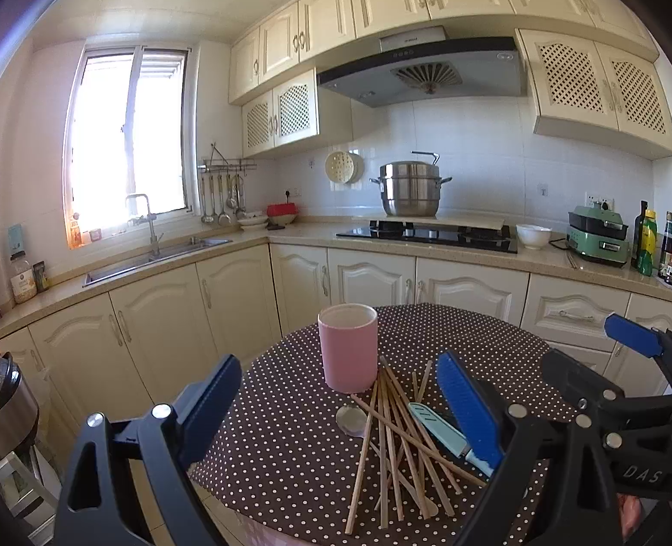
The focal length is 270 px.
For my depth test, please say which of the metal spoon near 351,420 and the teal-handled knife near 439,430 is the farther object. the metal spoon
distance camera the steel pot near 412,188 approximately 108.0 cm
Which one is more distant from the lens: the pink cup near 347,346 or the spot at 466,250? the spot at 466,250
